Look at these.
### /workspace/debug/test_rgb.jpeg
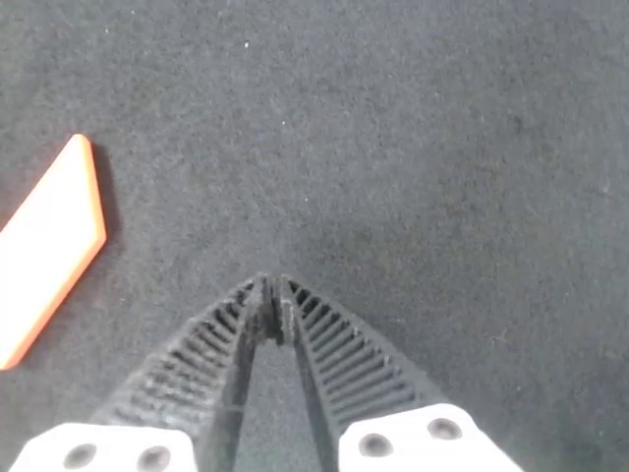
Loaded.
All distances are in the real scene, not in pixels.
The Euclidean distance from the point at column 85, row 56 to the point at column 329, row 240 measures 10.4 centimetres.
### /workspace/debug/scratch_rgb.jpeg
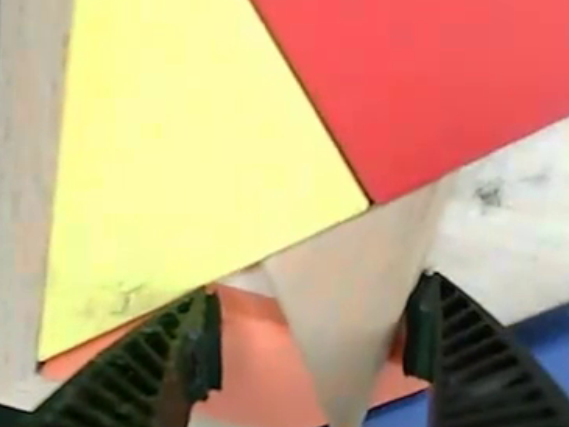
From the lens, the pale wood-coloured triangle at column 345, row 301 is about 12.2 centimetres away.
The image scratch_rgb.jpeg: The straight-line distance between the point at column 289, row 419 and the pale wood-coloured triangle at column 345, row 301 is 3.0 centimetres.
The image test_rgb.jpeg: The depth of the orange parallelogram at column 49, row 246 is 13.9 centimetres.
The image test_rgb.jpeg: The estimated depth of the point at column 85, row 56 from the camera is 15.2 centimetres.
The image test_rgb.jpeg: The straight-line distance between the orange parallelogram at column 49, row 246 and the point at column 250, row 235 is 6.2 centimetres.
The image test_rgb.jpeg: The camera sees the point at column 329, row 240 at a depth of 14.8 centimetres.
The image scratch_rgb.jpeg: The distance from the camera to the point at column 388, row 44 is 9.9 centimetres.
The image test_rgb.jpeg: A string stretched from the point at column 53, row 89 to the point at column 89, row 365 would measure 9.2 centimetres.
